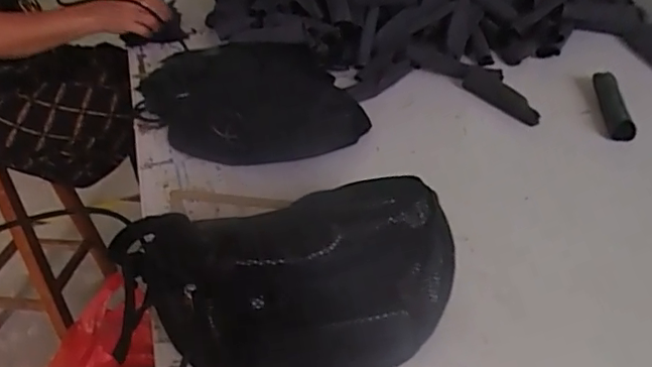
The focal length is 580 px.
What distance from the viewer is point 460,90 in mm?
886

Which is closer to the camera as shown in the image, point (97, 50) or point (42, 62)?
point (42, 62)

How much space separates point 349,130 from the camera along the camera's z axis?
0.798 metres

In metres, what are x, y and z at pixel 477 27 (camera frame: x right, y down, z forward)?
(0.254, -0.265, 1.008)

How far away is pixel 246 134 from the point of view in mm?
794

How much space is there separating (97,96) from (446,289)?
93.4 cm

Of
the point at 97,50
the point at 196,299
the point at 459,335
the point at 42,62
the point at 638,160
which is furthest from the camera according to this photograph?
the point at 97,50

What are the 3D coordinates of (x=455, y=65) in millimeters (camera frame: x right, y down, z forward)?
(211, -194, 969)

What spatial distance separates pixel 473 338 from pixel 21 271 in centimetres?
152.7

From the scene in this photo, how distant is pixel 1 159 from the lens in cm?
117.4

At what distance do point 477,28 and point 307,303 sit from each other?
0.713 metres

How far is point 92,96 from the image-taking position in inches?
45.87

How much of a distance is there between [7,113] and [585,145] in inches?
41.09

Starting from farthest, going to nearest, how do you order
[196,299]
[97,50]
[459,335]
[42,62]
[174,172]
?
[97,50]
[42,62]
[174,172]
[459,335]
[196,299]

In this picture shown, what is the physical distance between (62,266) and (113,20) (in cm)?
95.0

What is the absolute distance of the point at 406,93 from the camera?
903 millimetres

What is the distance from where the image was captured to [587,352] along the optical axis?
0.487 metres

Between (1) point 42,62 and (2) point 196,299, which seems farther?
(1) point 42,62

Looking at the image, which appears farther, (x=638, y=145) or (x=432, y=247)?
(x=638, y=145)

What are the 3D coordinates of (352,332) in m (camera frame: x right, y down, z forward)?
(0.020, 0.118, 0.461)

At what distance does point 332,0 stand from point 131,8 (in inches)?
13.65

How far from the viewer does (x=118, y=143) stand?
1165mm

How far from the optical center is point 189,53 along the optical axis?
1073 millimetres
